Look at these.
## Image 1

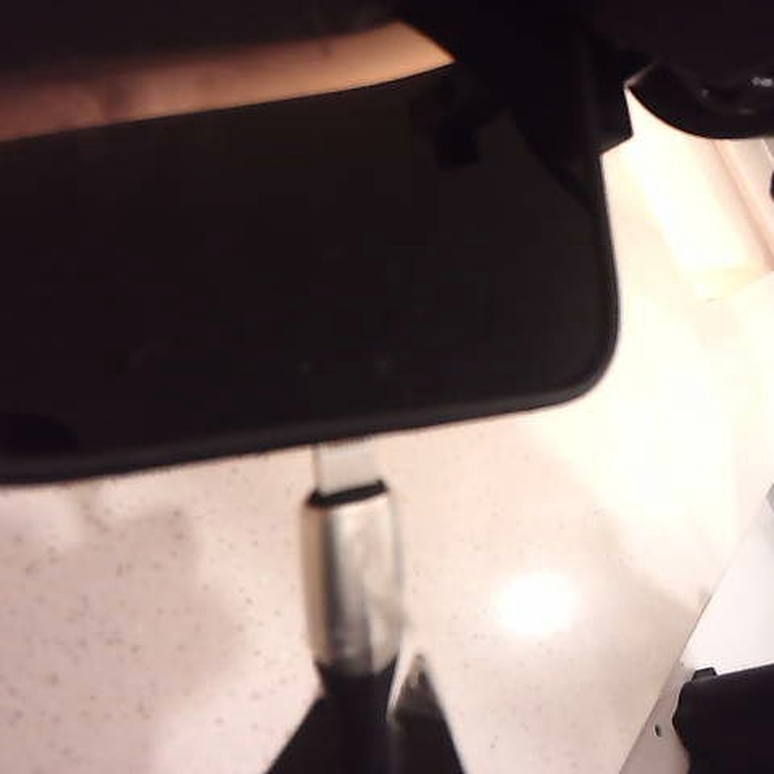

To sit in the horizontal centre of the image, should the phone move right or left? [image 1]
right
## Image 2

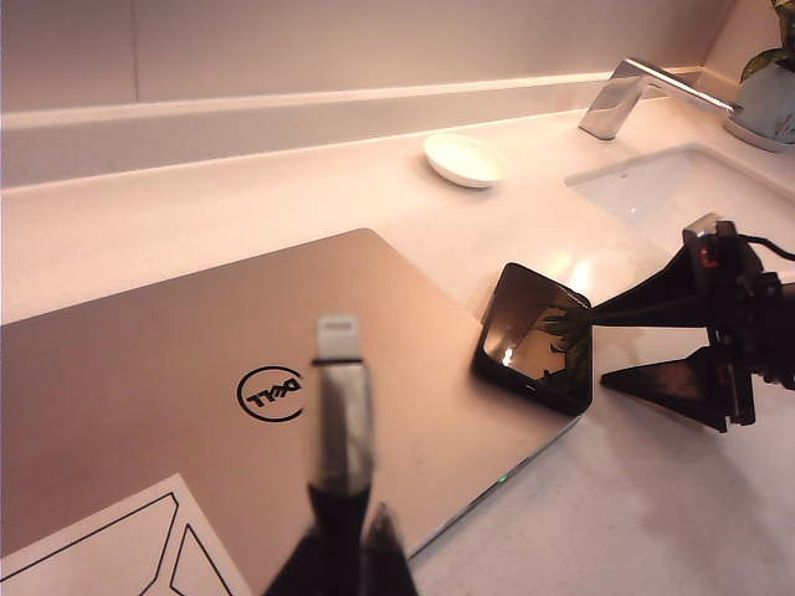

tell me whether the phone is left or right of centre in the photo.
right
